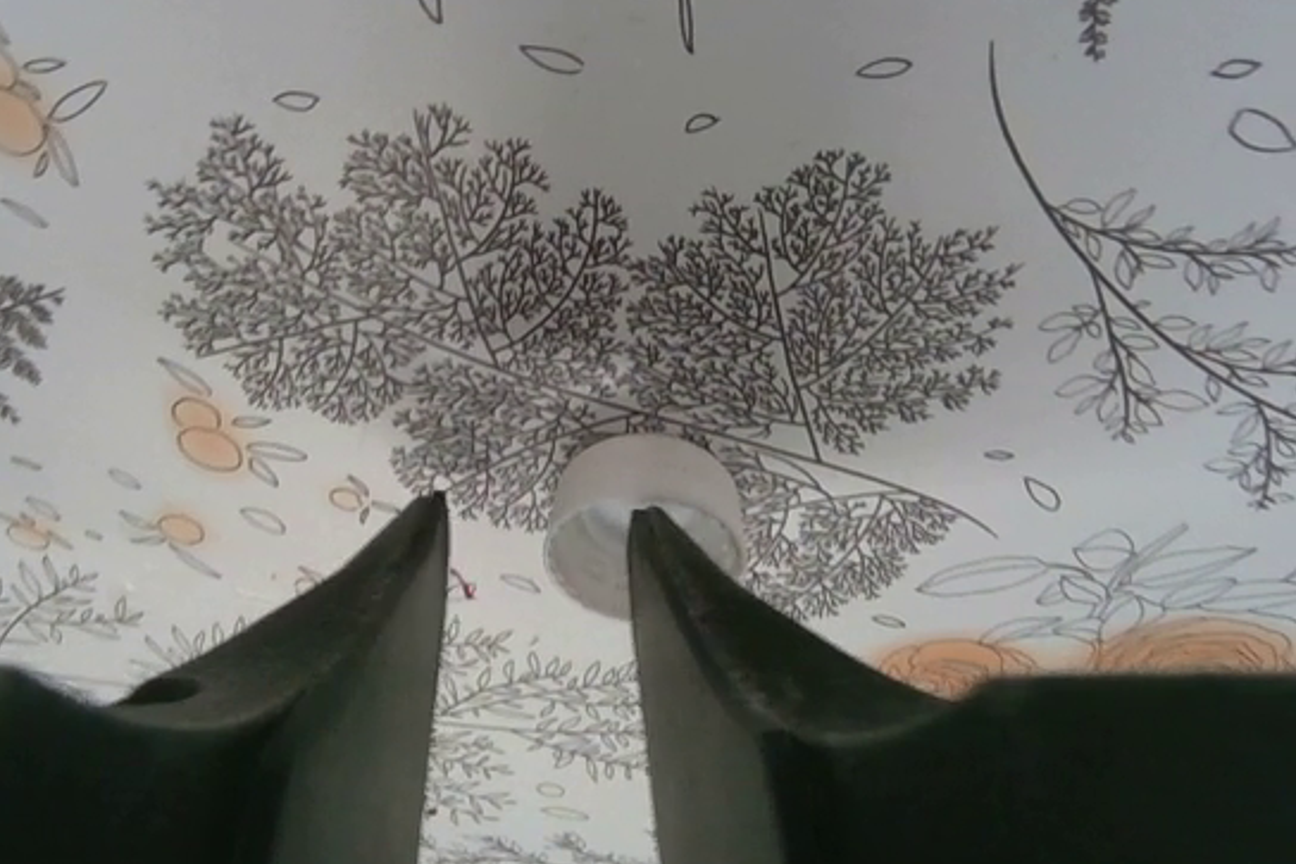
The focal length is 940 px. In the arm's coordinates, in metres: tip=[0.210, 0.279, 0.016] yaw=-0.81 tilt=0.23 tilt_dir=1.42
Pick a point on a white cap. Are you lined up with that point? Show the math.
White cap: pixel (644, 470)
Going straight down, the gripper lands at: (543, 491)
Offset right in the image ≈ 0.016 m
Offset up in the image ≈ 0.008 m
Image right, in the arm's axes = (cos(yaw), sin(yaw)) = (cos(-0.81), sin(-0.81)) = (0.689, -0.724)
Image up, in the arm's axes = (-sin(yaw), cos(yaw)) = (0.724, 0.689)
Move = offset right × image right + offset up × image up = 0.016 × (0.689, -0.724) + 0.008 × (0.724, 0.689) = (0.017, -0.006) m
Target = tip + move = (0.210, 0.279) + (0.017, -0.006) = (0.227, 0.273) m
Distance to move = √(0.017² + (-0.006)²) = 0.018 m
Lined up (within 0.02 m)? 0.018 < 0.02, so yes
